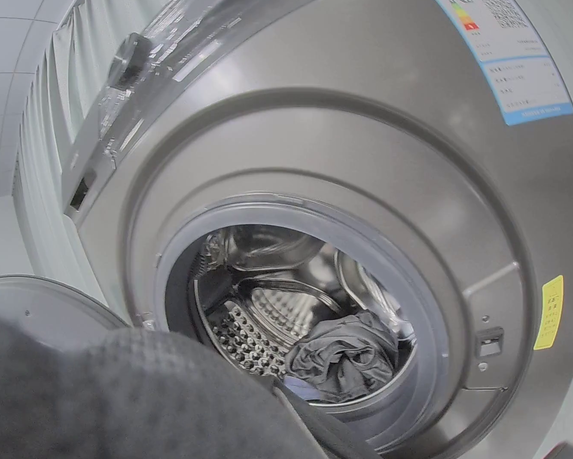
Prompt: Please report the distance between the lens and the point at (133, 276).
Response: 262 mm.

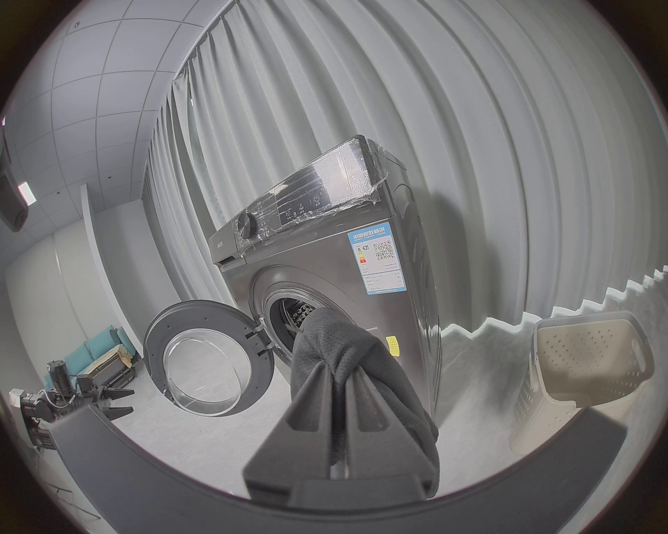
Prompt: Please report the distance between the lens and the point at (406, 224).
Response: 296 mm.

